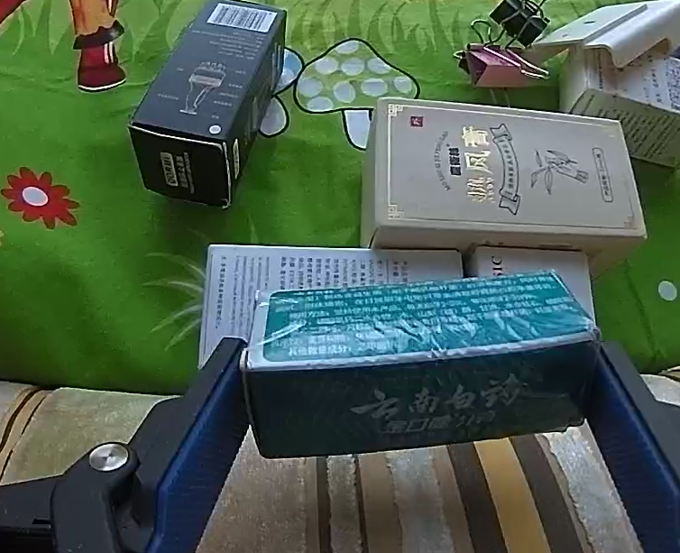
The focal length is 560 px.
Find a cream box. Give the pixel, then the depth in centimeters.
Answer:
[500, 171], 17.9 centimeters

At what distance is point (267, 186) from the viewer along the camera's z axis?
23.1 centimetres

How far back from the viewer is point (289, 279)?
177 mm

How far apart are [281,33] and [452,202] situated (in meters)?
0.116

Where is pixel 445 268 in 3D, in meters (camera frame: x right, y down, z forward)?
(0.034, -0.002, 0.180)

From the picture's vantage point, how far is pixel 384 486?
0.140 metres

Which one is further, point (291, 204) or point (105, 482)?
point (291, 204)

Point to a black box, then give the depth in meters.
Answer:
(212,99), 0.195 meters

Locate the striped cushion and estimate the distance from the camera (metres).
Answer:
(428,550), 0.125 metres

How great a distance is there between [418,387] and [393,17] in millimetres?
238

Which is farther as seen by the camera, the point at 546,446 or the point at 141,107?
the point at 141,107

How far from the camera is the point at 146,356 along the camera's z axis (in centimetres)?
20.2

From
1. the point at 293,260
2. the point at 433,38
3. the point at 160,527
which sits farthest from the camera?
the point at 433,38

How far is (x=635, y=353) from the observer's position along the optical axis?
0.686 ft

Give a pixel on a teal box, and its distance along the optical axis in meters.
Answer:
[419,361], 0.100 meters

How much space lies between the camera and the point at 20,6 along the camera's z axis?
0.812 ft

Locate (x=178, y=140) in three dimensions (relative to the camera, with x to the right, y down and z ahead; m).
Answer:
(-0.058, -0.046, 0.188)

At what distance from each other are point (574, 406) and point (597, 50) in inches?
7.23

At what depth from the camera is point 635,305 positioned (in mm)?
217

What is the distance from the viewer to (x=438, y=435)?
0.107 meters

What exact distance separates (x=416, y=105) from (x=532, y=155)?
0.045 metres
